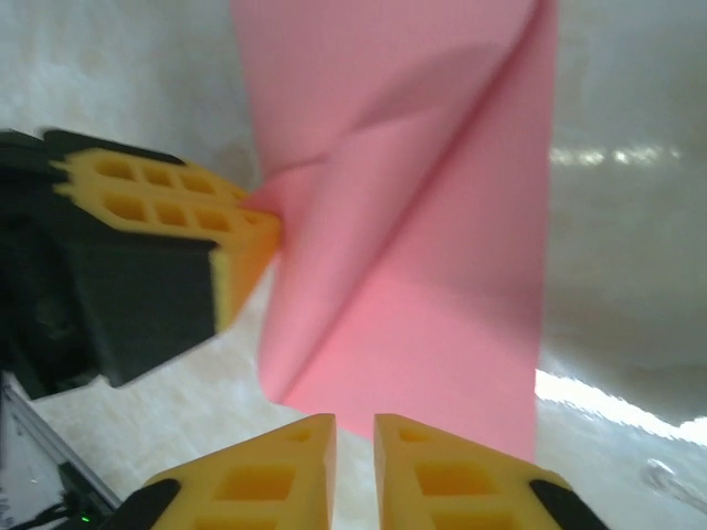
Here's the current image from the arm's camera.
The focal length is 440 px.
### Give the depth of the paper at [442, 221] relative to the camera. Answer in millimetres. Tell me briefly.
That's 113 millimeters.

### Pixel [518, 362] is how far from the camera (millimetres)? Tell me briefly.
It's 109 millimeters away.

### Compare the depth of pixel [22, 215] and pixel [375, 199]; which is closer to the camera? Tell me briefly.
Should be pixel [22, 215].

